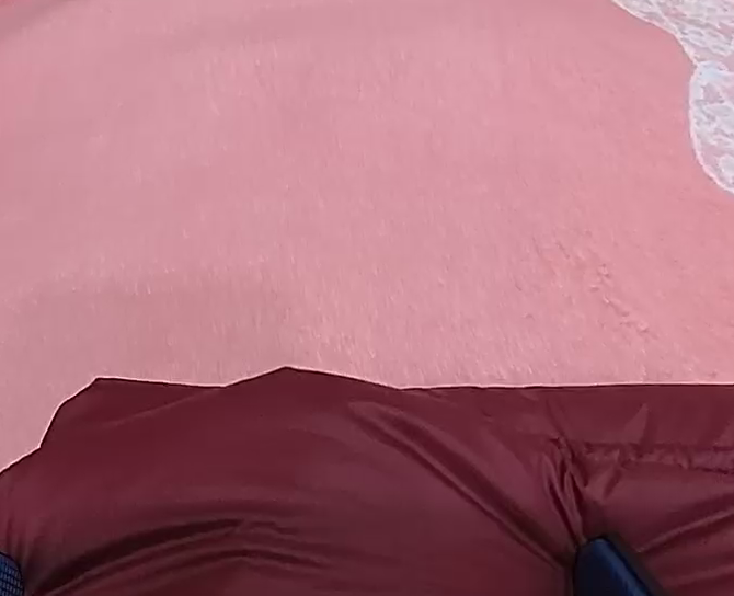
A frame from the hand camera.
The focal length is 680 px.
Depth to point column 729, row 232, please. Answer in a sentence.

The z-distance from the camera to point column 729, row 232 is 0.231m.

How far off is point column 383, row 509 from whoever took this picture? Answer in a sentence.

The distance from the camera to point column 383, row 509 is 0.117m.

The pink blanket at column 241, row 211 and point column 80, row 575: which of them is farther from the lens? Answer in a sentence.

Between the pink blanket at column 241, row 211 and point column 80, row 575, the object deeper in the scene is the pink blanket at column 241, row 211.

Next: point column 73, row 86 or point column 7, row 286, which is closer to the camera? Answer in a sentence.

Depth-wise, of point column 73, row 86 and point column 7, row 286, the nearer is point column 7, row 286.

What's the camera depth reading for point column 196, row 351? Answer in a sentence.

From where the picture was taken, point column 196, row 351 is about 0.201m away.

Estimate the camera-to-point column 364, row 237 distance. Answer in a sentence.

Measured from the camera, point column 364, row 237 is 0.231m away.

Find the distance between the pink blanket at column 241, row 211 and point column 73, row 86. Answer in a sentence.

The distance of the pink blanket at column 241, row 211 from point column 73, row 86 is about 0.147m.

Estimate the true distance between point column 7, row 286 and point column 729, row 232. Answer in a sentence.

Point column 7, row 286 and point column 729, row 232 are 0.272m apart.

